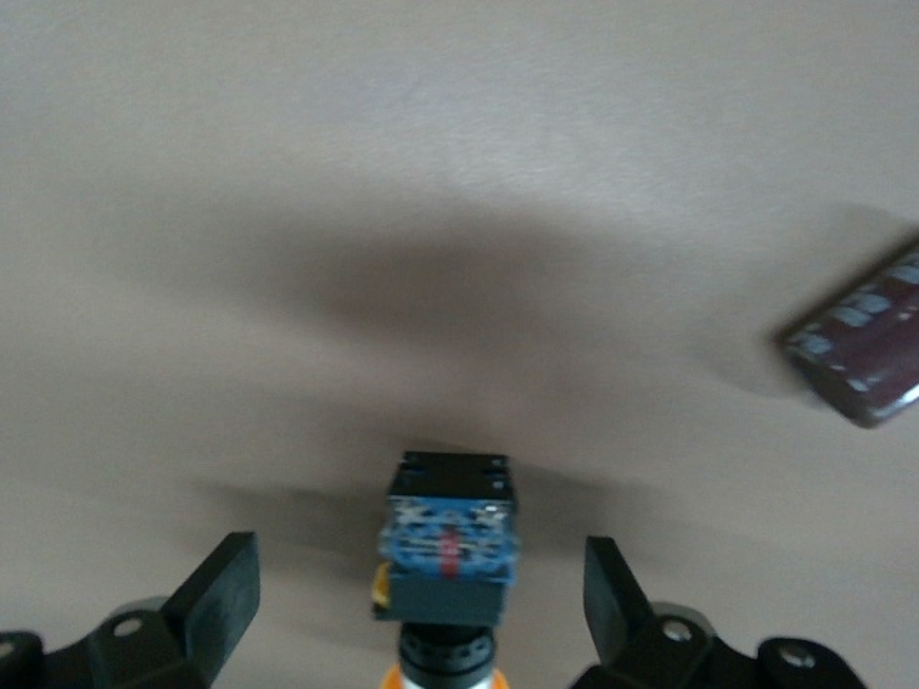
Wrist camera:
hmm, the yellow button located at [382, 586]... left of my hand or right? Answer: left
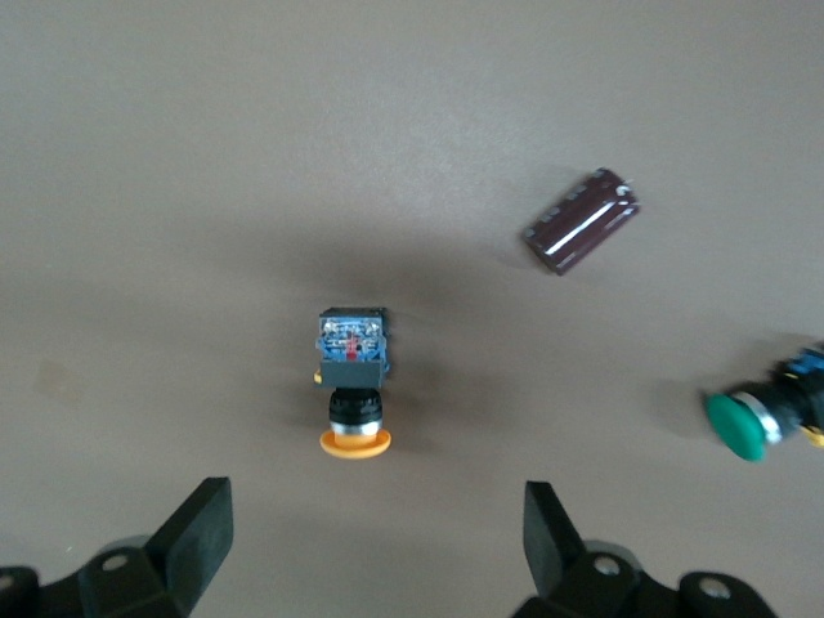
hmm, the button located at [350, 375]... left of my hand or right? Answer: left
